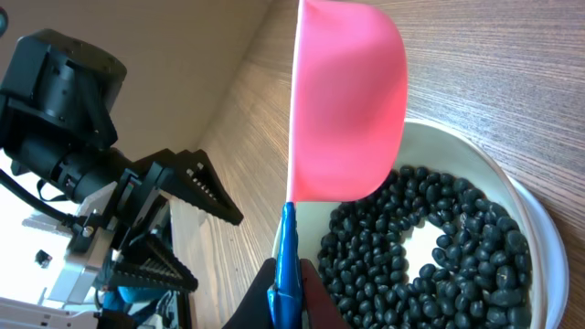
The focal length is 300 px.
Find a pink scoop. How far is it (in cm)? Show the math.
Position in the image: (348, 100)
Edge pixels: (292, 100), (405, 105)
Apparent size = sqrt((405 - 292)**2 + (105 - 100)**2) = 113 px
Real size ~ 3.8 cm
Distance from the camera = focal length * real size / apparent size = 300 * 3.8 / 113 = 10.1 cm
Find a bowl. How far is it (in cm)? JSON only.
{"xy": [435, 147], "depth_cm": 18.7}
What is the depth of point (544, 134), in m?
0.202
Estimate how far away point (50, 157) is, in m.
0.247
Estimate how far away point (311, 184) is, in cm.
10.0
